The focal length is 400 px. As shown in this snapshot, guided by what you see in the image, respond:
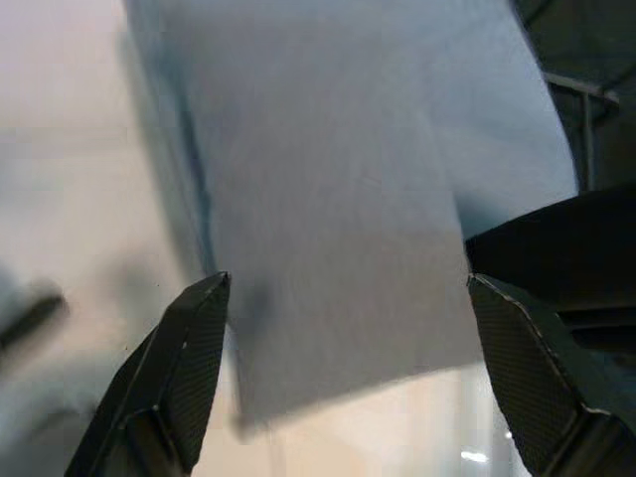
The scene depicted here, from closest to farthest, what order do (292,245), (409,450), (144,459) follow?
1. (144,459)
2. (292,245)
3. (409,450)

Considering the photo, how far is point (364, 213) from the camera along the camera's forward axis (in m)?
0.346

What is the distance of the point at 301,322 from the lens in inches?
13.18

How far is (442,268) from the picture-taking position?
14.31 inches

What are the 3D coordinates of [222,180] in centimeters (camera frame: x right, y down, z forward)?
(-8.3, -4.7, 35.3)

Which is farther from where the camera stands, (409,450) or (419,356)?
(409,450)

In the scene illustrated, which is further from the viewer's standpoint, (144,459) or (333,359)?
(333,359)

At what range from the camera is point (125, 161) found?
802 mm

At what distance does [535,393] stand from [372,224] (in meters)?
0.270

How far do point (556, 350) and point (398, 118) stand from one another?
331mm

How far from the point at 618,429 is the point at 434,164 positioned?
339 mm

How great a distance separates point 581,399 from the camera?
6.6cm

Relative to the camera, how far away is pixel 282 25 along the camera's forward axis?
0.366 meters

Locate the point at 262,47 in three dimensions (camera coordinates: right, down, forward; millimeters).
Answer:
(-48, -165, 356)

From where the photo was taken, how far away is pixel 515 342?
3.45 inches

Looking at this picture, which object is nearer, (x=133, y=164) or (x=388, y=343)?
(x=388, y=343)

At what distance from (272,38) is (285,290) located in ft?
0.733

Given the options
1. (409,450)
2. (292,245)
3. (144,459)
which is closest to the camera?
(144,459)

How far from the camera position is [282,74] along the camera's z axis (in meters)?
0.353

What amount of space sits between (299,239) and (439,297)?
13.7 cm

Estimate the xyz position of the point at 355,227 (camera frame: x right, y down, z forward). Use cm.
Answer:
(3.2, -0.6, 34.3)

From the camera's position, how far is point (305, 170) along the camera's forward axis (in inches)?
13.48

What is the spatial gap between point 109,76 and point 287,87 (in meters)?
0.653
